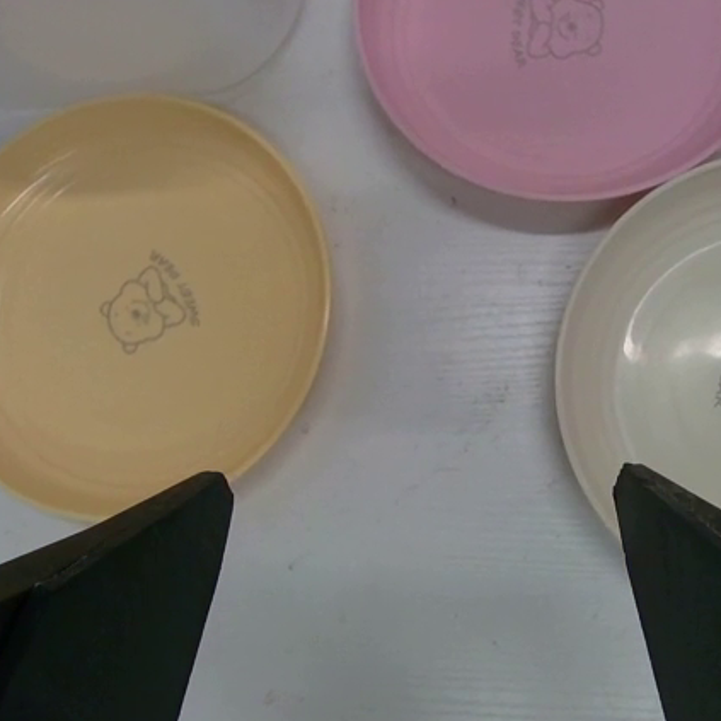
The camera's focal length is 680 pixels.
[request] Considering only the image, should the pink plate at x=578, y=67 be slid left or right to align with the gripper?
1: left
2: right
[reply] 1
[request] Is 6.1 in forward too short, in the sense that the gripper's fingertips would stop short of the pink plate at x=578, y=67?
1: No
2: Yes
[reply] 2
